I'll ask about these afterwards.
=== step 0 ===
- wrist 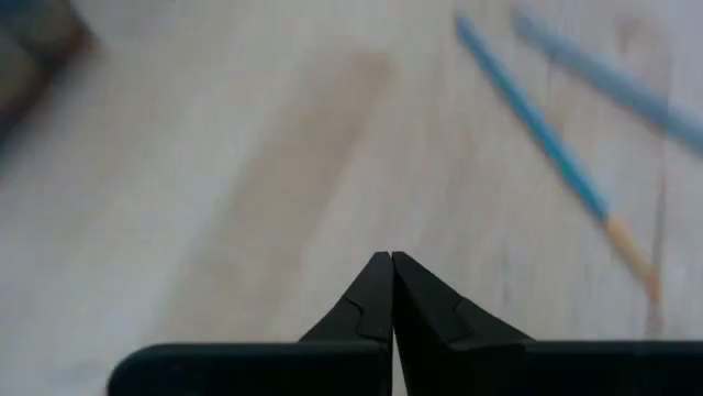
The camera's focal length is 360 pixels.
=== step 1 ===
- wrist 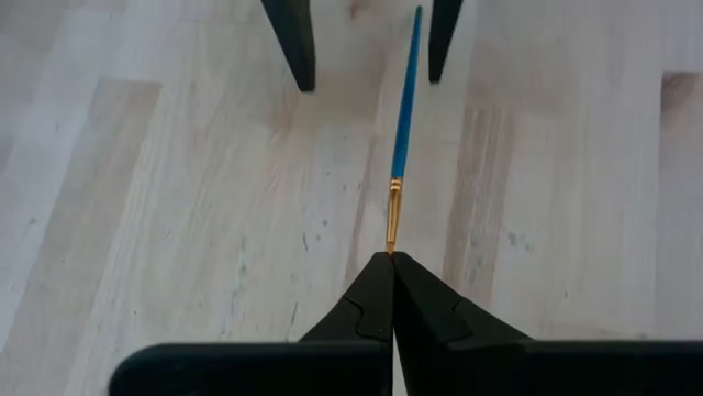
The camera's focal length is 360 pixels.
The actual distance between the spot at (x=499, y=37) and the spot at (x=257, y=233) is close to 16.9 centimetres.
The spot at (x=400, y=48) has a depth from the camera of 20.1 centimetres.
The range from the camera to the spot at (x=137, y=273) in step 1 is 19.7 centimetres.
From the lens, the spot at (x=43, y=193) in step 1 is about 21.9 centimetres away.
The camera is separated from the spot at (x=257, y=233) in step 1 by 19.1 centimetres.
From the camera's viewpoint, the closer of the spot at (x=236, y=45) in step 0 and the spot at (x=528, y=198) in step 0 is the spot at (x=528, y=198) in step 0.
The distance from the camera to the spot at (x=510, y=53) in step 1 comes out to 19.0 centimetres.
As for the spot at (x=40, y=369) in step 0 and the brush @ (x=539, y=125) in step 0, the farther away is the brush @ (x=539, y=125) in step 0.
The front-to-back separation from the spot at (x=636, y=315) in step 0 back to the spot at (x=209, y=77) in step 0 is 4.5 centimetres.
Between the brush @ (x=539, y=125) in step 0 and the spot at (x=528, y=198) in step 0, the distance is 3.9 centimetres.
